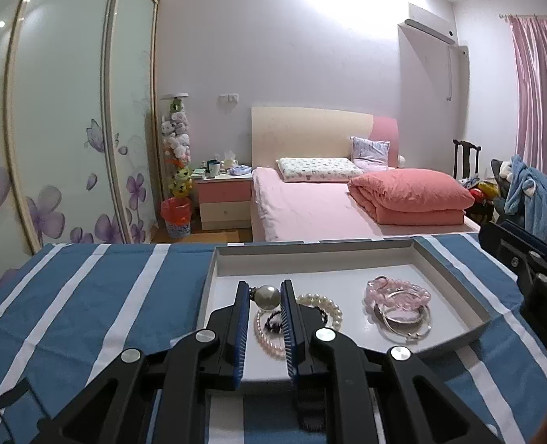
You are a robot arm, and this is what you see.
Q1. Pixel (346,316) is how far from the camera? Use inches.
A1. The depth of pixel (346,316) is 10.2 inches.

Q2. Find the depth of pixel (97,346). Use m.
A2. Seen from the camera, pixel (97,346) lies at a depth of 0.189 meters.

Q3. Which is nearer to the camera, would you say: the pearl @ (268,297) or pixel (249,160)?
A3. Out of the pearl @ (268,297) and pixel (249,160), closest to the camera is the pearl @ (268,297).

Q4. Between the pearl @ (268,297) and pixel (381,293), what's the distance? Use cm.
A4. The real-world distance between the pearl @ (268,297) and pixel (381,293) is approximately 20.4 centimeters.

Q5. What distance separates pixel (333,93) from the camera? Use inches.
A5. In camera coordinates, pixel (333,93) has a depth of 80.1 inches.

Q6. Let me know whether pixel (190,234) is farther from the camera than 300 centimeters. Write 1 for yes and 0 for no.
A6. 0

